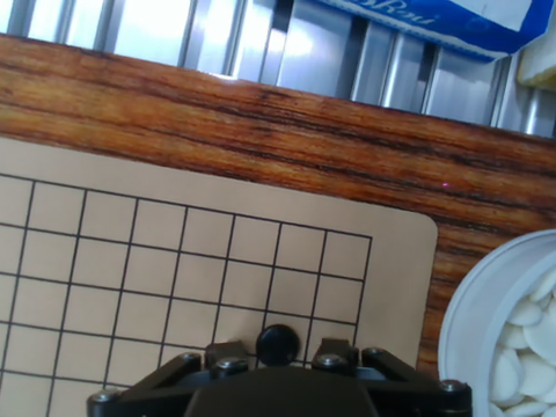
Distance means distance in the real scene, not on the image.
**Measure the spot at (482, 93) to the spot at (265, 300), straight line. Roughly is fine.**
The distance is about 16cm.

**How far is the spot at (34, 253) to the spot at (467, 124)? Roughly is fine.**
Just about 22cm.

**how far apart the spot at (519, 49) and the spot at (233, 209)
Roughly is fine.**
About 16cm.

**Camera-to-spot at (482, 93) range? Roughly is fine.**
Around 27cm.

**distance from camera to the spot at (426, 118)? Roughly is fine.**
Approximately 27cm.

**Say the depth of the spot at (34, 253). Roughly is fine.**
It's 25cm away.

